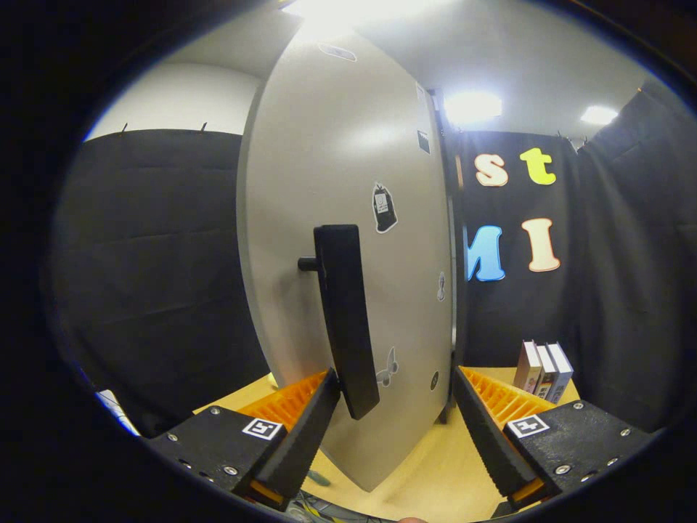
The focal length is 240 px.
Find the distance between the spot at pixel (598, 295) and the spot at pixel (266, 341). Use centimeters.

122.4 cm

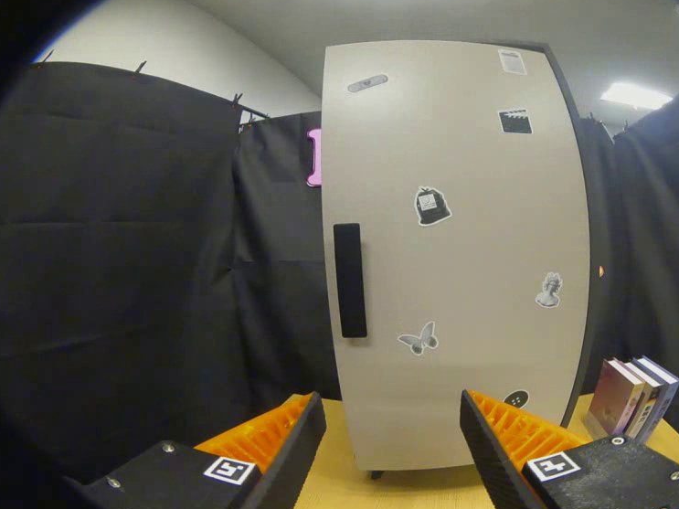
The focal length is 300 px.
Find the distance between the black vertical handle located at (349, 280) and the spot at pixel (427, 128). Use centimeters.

21.6 cm

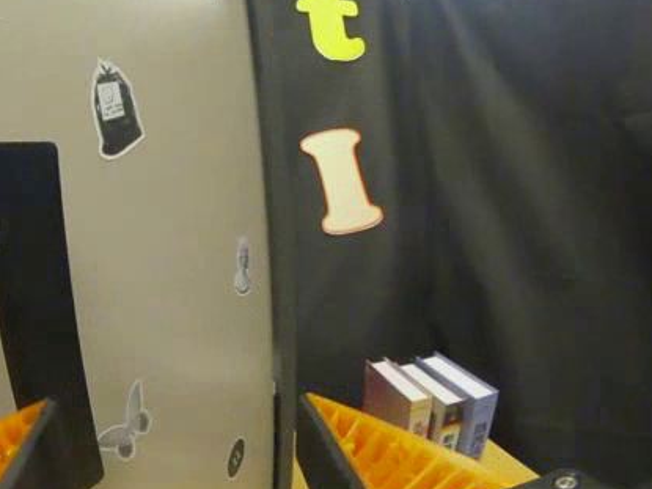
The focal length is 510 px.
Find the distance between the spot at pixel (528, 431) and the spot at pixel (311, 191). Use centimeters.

87.4 cm

